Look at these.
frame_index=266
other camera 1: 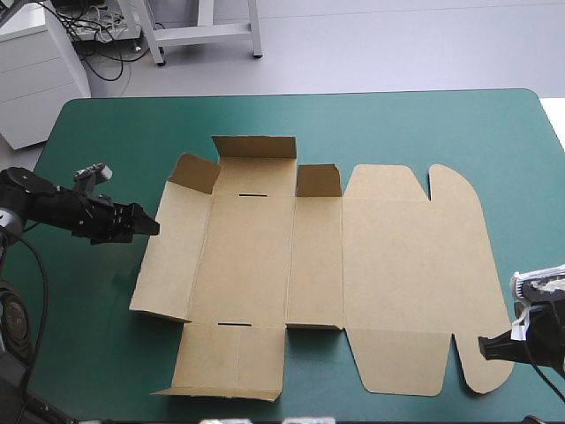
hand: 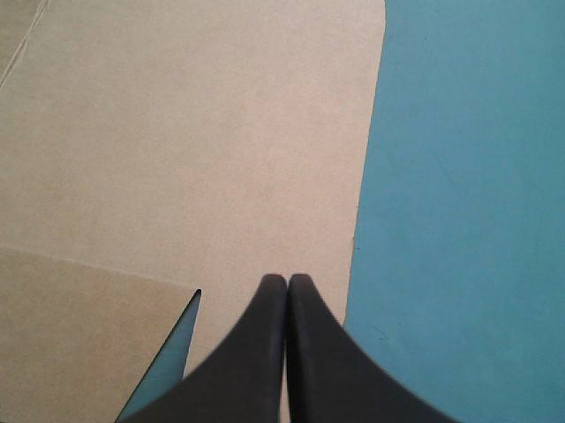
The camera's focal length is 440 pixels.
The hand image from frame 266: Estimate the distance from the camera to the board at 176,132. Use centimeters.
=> about 33.8 centimeters
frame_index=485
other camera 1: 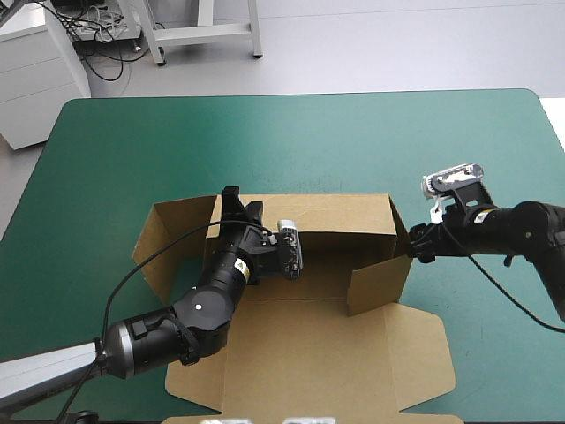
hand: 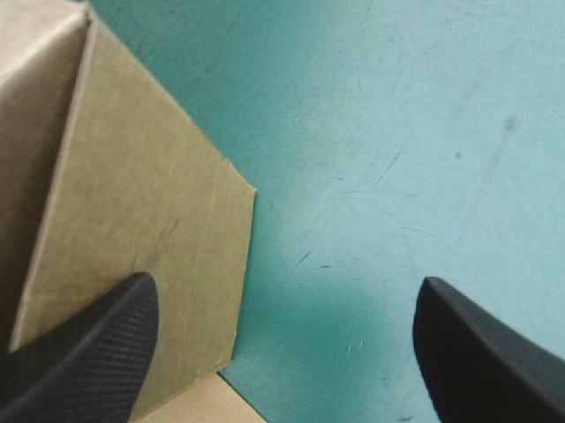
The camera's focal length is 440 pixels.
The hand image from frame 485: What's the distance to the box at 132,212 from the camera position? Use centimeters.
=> about 12.3 centimeters
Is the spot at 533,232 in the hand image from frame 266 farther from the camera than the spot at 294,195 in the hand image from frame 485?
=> yes
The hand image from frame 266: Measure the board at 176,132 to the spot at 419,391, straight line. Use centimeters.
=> about 25.3 centimeters
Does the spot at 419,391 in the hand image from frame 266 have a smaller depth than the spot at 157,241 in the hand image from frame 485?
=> no
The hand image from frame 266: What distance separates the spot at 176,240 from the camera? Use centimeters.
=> about 30.7 centimeters
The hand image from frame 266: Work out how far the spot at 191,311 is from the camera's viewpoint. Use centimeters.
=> about 29.0 centimeters
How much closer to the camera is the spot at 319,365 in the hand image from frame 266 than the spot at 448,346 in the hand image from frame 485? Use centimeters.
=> 2.5 centimeters
